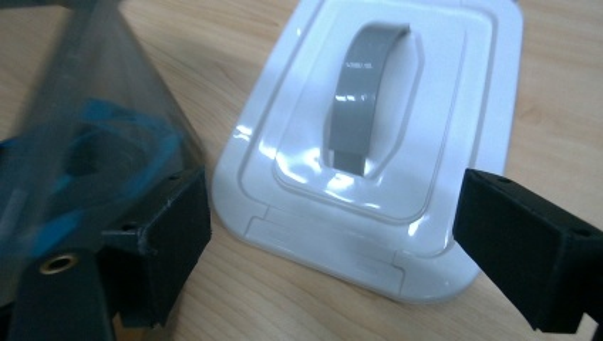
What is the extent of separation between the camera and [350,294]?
17.5 centimetres

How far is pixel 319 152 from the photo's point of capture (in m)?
0.203

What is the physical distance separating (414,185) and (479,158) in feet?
0.146

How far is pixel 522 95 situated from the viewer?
20.9 centimetres

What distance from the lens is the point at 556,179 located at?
185mm

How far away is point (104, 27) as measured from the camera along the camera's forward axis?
0.356 ft

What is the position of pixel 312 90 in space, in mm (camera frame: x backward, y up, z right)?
(-229, 59, 8)

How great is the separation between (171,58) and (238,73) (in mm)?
64

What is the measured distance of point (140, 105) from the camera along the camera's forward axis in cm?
14.5

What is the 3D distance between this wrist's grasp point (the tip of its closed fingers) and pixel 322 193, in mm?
81

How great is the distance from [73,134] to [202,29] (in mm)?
210

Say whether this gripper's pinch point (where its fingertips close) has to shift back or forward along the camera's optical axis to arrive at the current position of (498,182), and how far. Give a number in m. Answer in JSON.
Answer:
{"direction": "back", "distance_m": 0.028}

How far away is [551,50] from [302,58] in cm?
18.0

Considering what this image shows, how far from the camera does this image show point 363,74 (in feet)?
0.576

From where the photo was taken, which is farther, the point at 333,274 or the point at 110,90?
the point at 333,274

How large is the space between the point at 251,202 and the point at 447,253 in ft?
0.389

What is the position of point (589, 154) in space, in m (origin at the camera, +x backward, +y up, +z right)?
(-0.188, 0.010, 0.177)

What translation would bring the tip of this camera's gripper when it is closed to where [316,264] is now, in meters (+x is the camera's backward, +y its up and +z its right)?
(-0.067, -0.049, 0.000)

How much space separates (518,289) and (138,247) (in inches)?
3.46

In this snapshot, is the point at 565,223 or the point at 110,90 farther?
the point at 110,90

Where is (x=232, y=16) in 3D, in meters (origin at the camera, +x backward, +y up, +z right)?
(-0.273, 0.137, -0.061)

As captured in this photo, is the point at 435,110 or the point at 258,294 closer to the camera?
the point at 258,294

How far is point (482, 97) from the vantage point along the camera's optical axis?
205 mm

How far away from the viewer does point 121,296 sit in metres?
0.067

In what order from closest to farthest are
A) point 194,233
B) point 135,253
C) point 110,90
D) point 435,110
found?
point 135,253
point 194,233
point 110,90
point 435,110

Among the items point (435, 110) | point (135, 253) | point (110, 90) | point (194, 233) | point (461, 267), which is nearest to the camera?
point (135, 253)

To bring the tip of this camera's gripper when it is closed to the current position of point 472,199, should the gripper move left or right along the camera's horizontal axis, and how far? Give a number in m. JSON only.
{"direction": "right", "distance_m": 0.041}
